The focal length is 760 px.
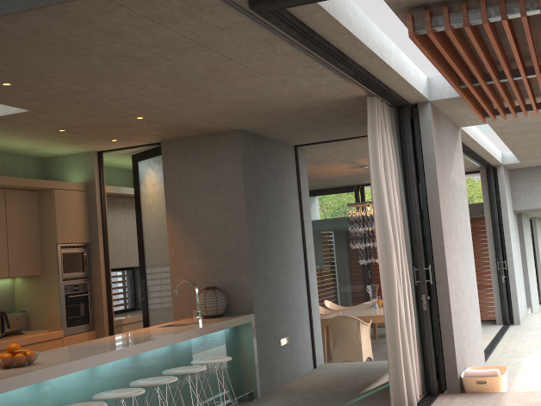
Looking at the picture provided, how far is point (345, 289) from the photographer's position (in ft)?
57.0

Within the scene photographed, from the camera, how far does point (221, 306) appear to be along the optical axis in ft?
27.2

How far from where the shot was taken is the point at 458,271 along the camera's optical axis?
328 inches

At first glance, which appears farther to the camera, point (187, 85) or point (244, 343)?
point (244, 343)

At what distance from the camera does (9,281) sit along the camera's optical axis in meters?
8.84

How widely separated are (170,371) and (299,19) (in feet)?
11.0

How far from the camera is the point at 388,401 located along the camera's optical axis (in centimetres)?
742

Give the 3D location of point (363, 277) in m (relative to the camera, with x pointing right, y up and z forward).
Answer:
(2.12, -1.70, 17.21)

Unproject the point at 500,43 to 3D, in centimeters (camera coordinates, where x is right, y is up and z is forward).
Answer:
(161, 112, 523)

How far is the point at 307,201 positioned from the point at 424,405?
3.97 metres

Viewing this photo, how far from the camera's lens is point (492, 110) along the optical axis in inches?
309

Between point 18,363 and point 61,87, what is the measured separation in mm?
2091

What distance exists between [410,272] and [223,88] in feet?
9.04

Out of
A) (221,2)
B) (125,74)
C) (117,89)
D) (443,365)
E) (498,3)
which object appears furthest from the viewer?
(443,365)

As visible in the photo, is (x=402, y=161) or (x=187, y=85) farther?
(x=402, y=161)

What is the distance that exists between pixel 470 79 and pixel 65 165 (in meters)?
5.25

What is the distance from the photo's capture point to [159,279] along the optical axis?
9330mm

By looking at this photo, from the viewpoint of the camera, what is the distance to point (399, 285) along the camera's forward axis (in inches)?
282

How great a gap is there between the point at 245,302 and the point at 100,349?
2565mm

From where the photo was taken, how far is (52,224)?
8.72 meters

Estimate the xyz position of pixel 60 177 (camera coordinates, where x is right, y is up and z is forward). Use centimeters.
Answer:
(-254, 32, 944)

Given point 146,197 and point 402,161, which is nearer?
point 402,161

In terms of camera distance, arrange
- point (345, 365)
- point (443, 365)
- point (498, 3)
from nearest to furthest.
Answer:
point (498, 3) < point (443, 365) < point (345, 365)
